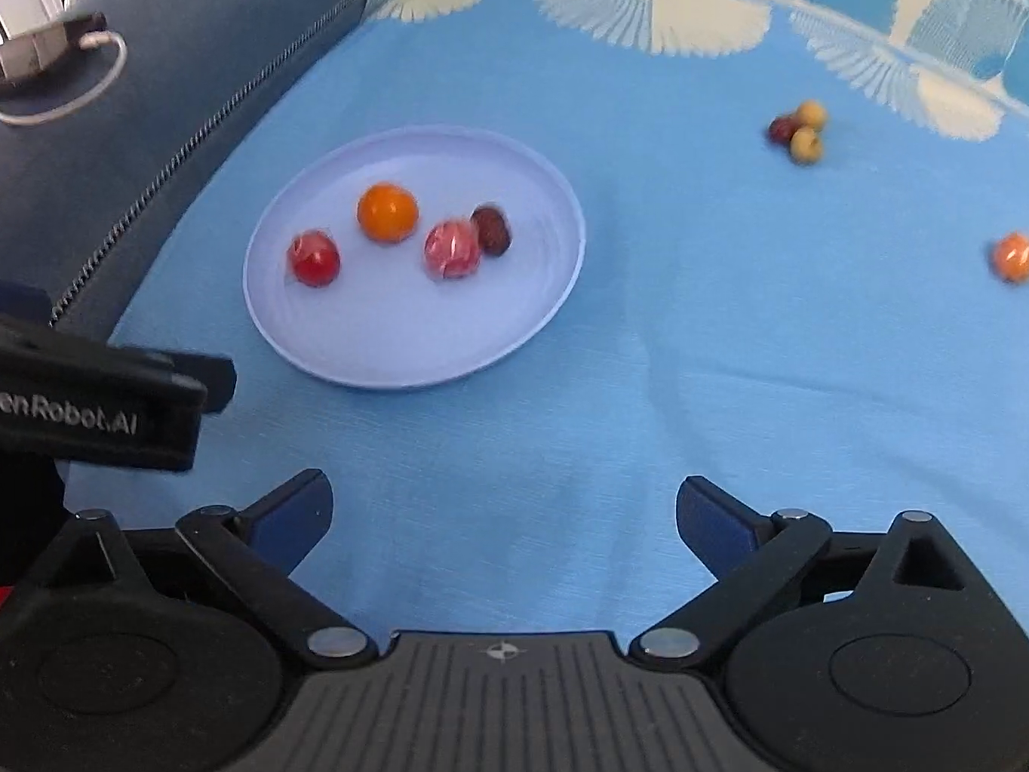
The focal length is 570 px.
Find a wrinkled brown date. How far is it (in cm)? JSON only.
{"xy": [491, 223], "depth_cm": 32.2}
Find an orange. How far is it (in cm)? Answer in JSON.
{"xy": [386, 213], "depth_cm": 32.6}
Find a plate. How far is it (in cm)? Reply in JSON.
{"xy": [386, 326], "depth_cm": 30.9}
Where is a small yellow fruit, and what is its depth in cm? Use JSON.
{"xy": [805, 145], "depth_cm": 36.8}
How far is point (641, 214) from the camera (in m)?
0.355
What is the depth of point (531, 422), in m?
0.278
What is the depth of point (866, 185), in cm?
36.6
